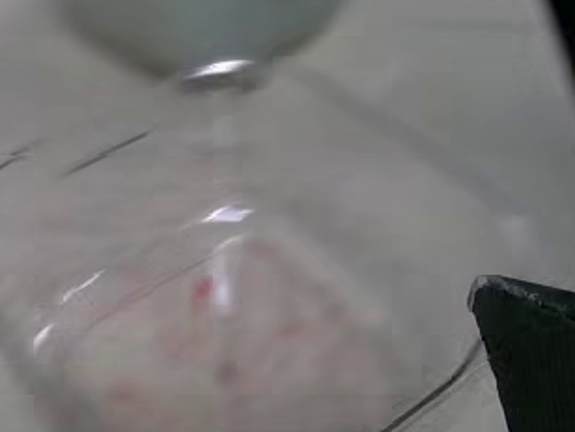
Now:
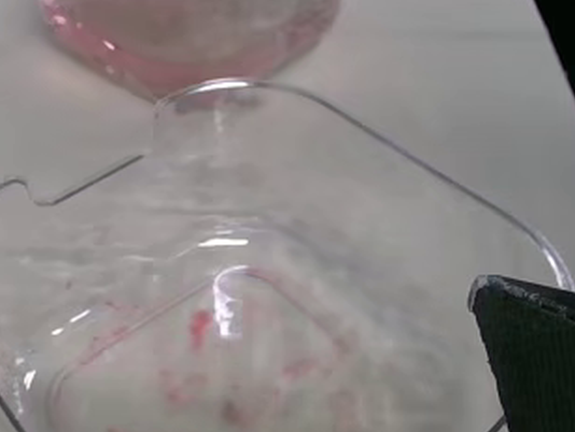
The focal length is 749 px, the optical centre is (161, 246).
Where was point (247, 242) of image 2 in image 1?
[248, 217]
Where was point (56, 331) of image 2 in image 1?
[67, 296]
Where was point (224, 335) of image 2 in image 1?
[223, 301]
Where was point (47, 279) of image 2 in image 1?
[60, 248]
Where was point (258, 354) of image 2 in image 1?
[254, 318]
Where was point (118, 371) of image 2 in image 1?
[124, 332]
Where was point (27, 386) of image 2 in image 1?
[39, 343]
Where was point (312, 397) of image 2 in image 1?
[302, 358]
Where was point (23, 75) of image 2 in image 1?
[43, 61]
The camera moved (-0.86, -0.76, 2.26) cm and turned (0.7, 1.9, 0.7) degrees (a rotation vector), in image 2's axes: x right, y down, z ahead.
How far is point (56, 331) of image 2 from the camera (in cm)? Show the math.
In image 1: (67, 296)
Lens distortion: small
With the camera's turn undone = (67, 296) rotated by (-0.7, -1.9, -0.7) degrees = (42, 307)
Disparity in y = 307 - 331 = -24 px
Pixels from centre = 307 - 246 = 61 px
Depth = (focal length * move down - pixels from centre * move ahead) / disparity = (749 * (-0.76) - 61 * 2.26) / (-24) = (-569.24 - 137.86) / (-24) = -707.1 / (-24) = 29.5 cm
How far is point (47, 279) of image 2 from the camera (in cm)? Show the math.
In image 1: (60, 248)
Lens distortion: small
With the camera's turn undone = (60, 248) rotated by (-0.7, -1.9, -0.7) degrees = (35, 259)
Disparity in y = 259 - 279 = -20 px
Pixels from centre = 259 - 246 = 13 px
Depth = (focal length * move down - pixels from centre * move ahead) / disparity = (749 * (-0.76) - 13 * 2.26) / (-20) = (-569.24 - 29.38) / (-20) = -598.62 / (-20) = 29.9 cm
